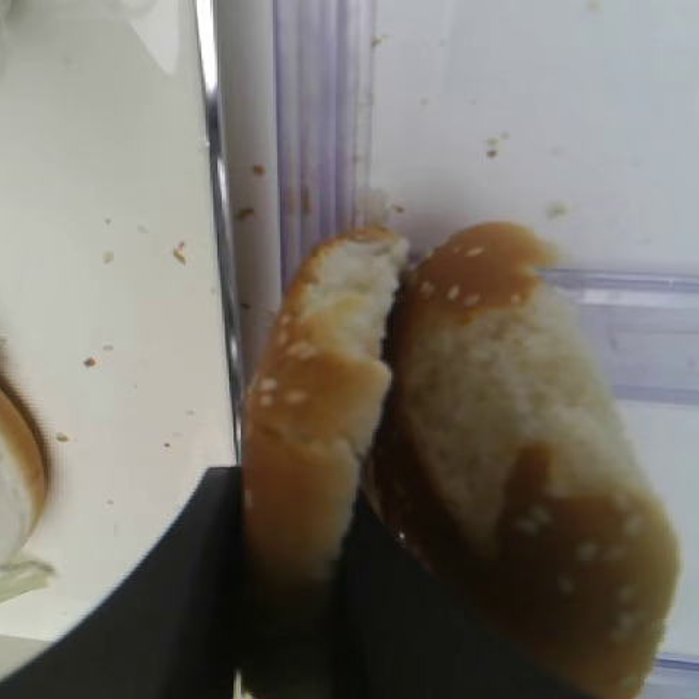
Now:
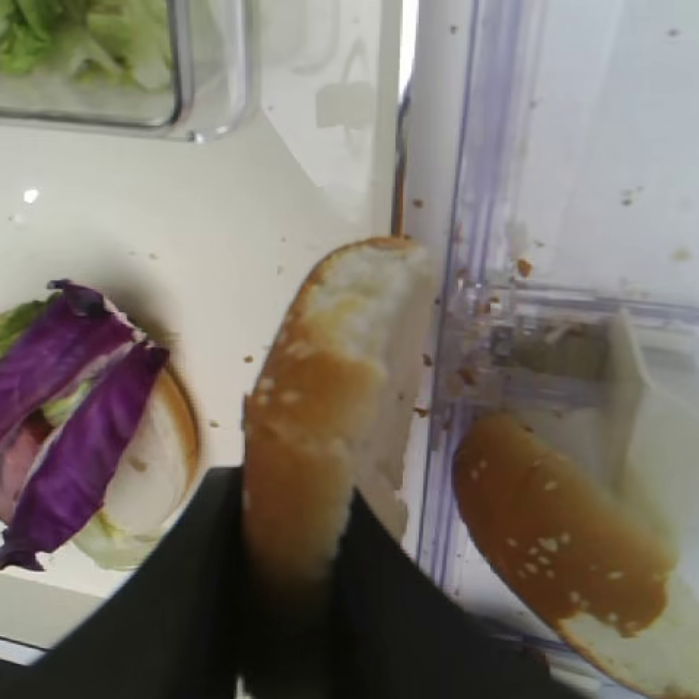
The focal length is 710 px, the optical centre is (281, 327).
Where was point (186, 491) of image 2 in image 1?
[37, 518]
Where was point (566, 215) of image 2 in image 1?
[426, 172]
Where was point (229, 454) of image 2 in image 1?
[86, 471]
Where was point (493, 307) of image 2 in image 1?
hidden
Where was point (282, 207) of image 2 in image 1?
[98, 182]
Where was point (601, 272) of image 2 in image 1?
hidden
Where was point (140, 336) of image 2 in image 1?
out of view
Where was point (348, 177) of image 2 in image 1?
[170, 141]
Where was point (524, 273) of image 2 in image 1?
hidden
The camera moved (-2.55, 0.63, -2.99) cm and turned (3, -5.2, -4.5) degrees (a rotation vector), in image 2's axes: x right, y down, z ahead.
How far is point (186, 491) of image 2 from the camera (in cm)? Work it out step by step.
Match in image 1: (37, 518)
Lens distortion: small
With the camera's turn undone = (37, 518) rotated by (-3, 5.2, 4.5) degrees = (89, 535)
Parallax in x = 89 − 186 = -97 px
Pixels from centre = 89 − 281 = -192 px
Depth = (focal length × move right − pixels from centre × move ahead) / parallax = (710 × (-2.55) − (-192) × (-2.99)) / (-97) = (-1810.5 − 574.08) / (-97) = -2384.58 / (-97) = 24.6 cm
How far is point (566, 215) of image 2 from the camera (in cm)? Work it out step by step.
Match in image 1: (426, 172)
Lens distortion: small
With the camera's turn undone = (426, 172) rotated by (-3, 5.2, 4.5) degrees = (503, 222)
Parallax in x = 503 − 566 = -63 px
Pixels from centre = 503 − 281 = 222 px
Depth = (focal length × move right − pixels from centre × move ahead) / parallax = (710 × (-2.55) − 222 × (-2.99)) / (-63) = (-1810.5 − (-663.78)) / (-63) = -1146.72 / (-63) = 18.2 cm
